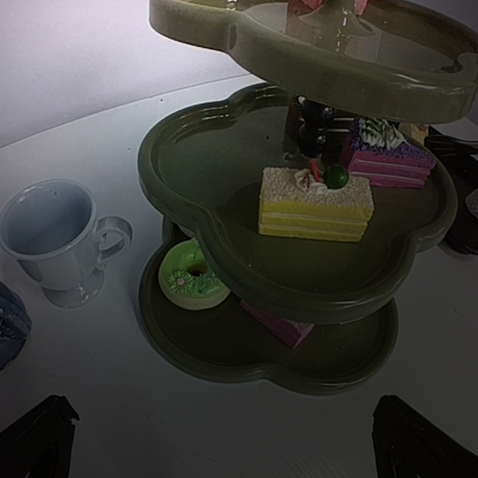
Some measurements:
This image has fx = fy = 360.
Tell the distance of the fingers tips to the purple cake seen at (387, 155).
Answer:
approx. 0.212m
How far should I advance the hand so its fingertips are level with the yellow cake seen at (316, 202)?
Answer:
approx. 0.121m
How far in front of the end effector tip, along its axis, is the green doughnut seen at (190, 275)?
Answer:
approx. 0.205m
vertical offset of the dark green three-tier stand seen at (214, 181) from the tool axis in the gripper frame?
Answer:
up by 0.019m
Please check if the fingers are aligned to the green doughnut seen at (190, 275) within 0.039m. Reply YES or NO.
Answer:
NO
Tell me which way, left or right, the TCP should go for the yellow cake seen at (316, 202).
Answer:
right
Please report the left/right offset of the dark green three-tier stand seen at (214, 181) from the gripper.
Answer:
left by 0.007m
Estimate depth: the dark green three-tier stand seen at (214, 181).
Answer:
approx. 0.244m
